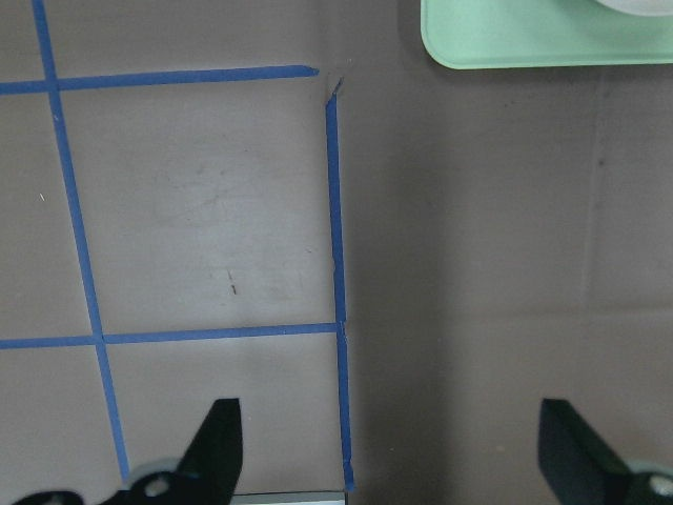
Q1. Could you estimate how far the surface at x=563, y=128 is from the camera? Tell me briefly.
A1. About 43 cm from the camera.

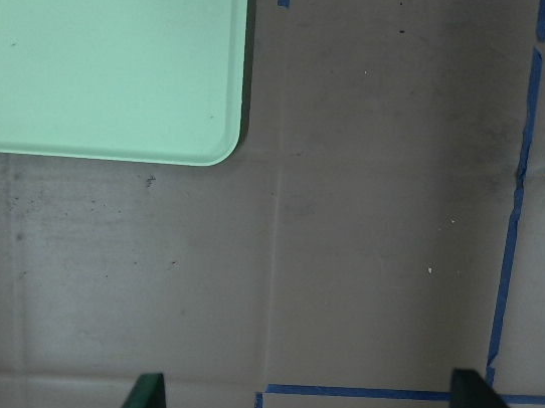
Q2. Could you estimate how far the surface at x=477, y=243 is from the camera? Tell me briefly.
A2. About 46 cm from the camera.

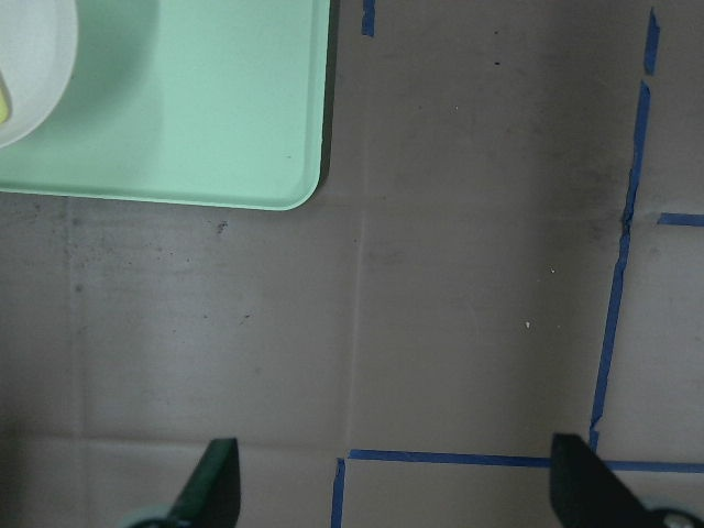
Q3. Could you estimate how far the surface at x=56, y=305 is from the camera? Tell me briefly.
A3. About 45 cm from the camera.

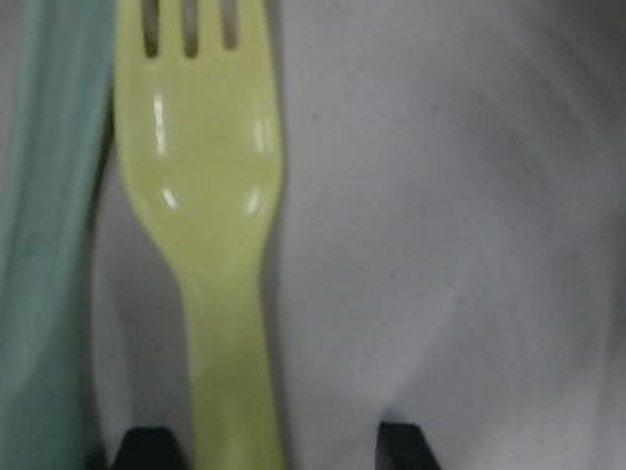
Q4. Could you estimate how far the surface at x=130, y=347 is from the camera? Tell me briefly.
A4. About 15 cm from the camera.

